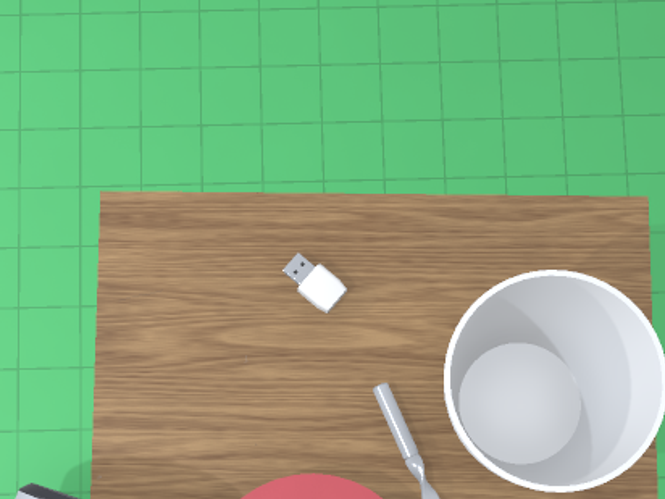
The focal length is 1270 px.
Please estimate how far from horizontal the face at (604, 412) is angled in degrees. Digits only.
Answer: 79
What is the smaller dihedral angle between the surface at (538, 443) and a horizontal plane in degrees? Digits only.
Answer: 0
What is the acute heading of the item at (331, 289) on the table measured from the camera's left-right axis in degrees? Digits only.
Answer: 40
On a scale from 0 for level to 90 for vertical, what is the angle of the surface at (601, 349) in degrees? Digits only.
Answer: 79
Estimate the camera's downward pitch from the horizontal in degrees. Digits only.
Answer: 76
